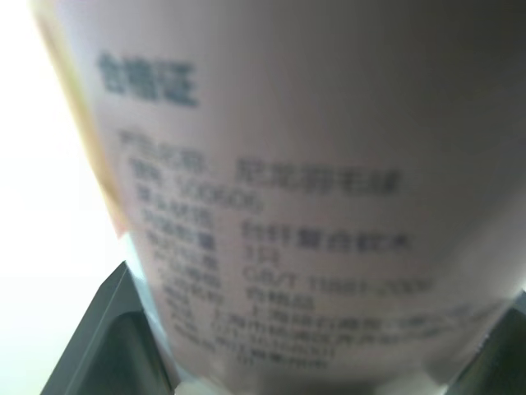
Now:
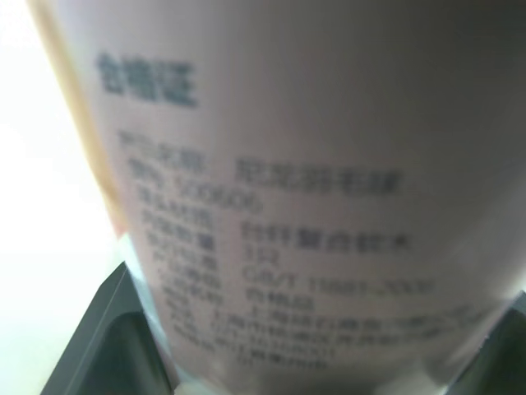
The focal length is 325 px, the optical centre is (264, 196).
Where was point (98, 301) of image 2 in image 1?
on the gripper
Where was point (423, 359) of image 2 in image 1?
on the gripper
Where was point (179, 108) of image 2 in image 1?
moved
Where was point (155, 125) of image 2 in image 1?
moved
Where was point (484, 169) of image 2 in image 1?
out of view
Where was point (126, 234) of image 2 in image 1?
on the gripper
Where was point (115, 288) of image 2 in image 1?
on the gripper
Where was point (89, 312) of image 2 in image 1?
on the gripper
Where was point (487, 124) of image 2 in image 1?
out of view
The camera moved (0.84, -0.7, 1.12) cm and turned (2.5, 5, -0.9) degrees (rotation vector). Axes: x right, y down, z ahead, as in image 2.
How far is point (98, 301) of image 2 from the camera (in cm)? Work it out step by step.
Match in image 1: it moves with the camera, so can't triangulate
Depth ≈ 6.4 cm
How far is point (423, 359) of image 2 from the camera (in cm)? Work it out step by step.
Match in image 1: it moves with the camera, so can't triangulate
Depth ≈ 5.7 cm
